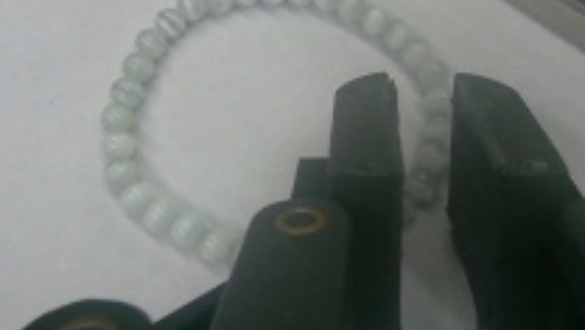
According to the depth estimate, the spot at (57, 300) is 11.0 cm from the camera.
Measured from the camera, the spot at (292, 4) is 12.6 cm away.
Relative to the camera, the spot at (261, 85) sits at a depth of 12.0 cm.
